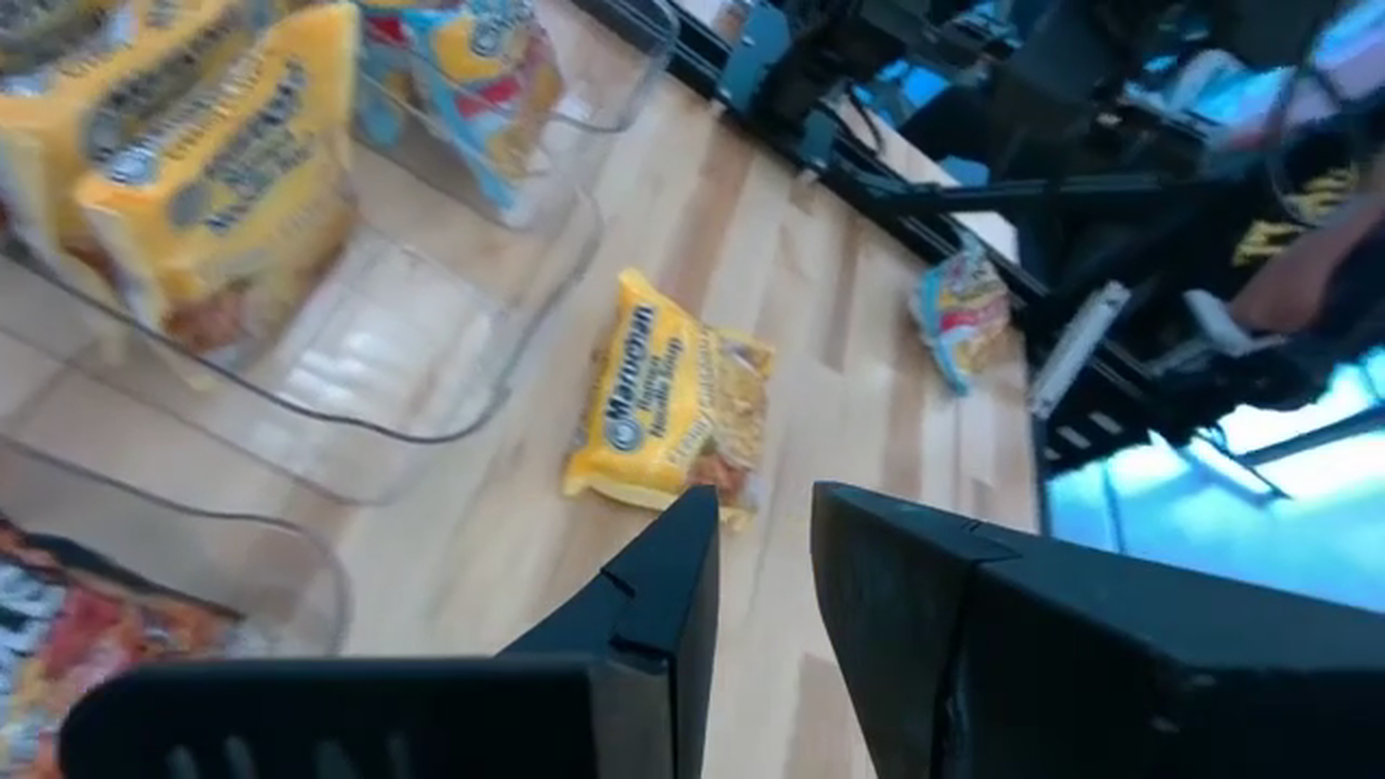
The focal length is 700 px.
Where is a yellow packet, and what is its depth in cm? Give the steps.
Position in the image: (671, 440)
Opposite edges: (598, 382), (764, 414)
Size in pixels = sqrt((764 - 598)**2 + (414 - 382)**2) = 169 px
Real size ~ 10.7 cm
Distance = focal length * real size / size in pixels = 700 * 10.7 / 169 = 44.3 cm
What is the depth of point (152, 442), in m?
0.297
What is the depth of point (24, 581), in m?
0.205
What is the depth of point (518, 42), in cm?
42.6
